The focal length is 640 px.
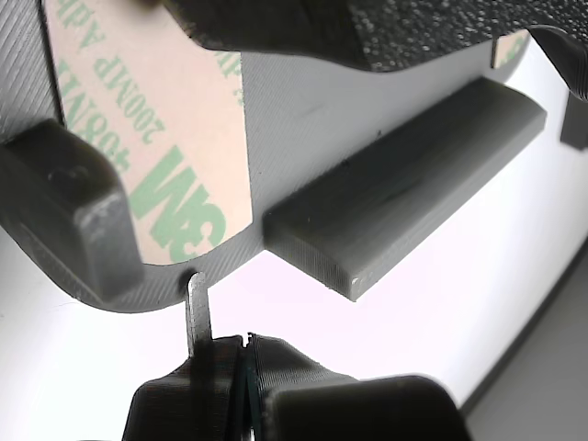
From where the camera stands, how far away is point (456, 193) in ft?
0.42

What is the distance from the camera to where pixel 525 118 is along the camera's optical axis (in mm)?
152

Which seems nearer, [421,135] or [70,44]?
[70,44]

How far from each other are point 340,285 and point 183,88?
0.145 ft

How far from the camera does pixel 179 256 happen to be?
0.10 meters

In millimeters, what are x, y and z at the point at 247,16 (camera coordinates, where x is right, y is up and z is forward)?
(-6, 22, 61)

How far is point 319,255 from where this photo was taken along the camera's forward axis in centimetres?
11.0

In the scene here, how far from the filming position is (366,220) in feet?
0.38

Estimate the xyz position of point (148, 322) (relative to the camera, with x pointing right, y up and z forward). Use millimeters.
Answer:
(-44, -25, 174)

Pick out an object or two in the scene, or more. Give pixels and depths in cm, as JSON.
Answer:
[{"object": "grey plastic fixture", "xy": [313, 119], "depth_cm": 11.5}]

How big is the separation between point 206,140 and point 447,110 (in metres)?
0.08

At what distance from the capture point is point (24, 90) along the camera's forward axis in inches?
2.62

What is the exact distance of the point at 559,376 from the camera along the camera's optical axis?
0.73 metres

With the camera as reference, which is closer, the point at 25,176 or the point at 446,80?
the point at 25,176

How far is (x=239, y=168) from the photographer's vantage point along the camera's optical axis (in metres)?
0.10

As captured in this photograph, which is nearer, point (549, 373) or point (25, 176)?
point (25, 176)
